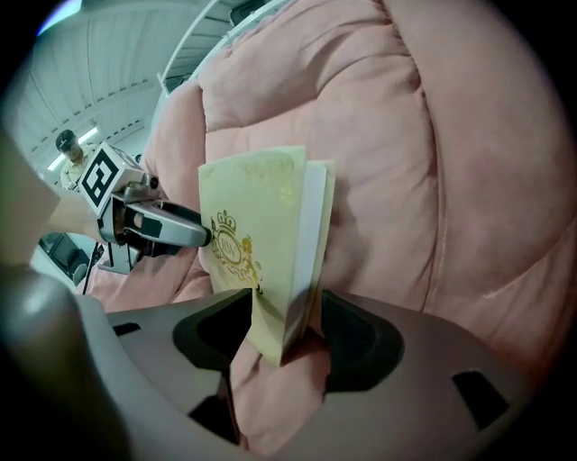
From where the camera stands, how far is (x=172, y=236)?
4.66 inches

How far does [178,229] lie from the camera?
0.392ft

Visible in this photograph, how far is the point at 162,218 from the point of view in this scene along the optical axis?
4.38 inches
